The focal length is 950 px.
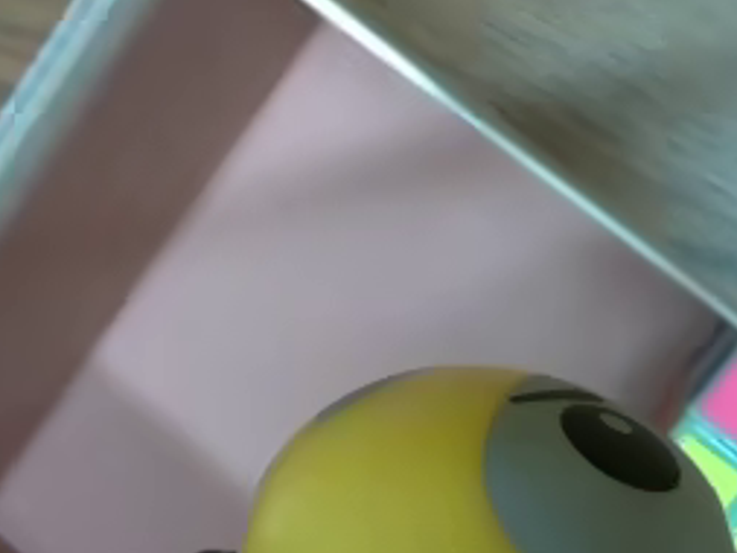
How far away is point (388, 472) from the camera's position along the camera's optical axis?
0.259 ft

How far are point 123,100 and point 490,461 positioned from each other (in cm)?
14.4

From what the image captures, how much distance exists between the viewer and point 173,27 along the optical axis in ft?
0.638

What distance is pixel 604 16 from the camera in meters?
0.234

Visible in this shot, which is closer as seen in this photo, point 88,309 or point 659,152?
point 659,152

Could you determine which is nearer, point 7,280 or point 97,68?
point 97,68

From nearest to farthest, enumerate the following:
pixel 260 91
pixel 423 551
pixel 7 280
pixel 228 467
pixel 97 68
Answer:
pixel 423 551 → pixel 97 68 → pixel 7 280 → pixel 260 91 → pixel 228 467

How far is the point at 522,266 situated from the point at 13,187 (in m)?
0.122

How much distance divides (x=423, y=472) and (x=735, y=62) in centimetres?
18.4

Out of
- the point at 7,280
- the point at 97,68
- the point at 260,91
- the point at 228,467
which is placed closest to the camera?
the point at 97,68

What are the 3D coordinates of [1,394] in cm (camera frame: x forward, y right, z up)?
(25.3, -9.3, -3.0)

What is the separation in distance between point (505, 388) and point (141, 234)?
0.184m

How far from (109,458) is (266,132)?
0.106m

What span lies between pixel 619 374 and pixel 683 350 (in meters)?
0.017

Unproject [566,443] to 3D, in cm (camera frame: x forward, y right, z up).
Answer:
(8.2, 1.7, -1.5)

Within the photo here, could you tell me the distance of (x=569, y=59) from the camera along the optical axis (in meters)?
0.238

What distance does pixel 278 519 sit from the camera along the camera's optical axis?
0.082 m

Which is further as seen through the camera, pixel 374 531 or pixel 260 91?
pixel 260 91

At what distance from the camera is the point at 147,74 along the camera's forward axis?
0.199 metres

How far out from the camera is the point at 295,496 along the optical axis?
8.2 centimetres

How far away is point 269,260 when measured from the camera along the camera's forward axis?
0.870ft

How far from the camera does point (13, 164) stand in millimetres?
188

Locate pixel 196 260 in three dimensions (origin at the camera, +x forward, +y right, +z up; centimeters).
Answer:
(27.2, -4.7, 0.5)
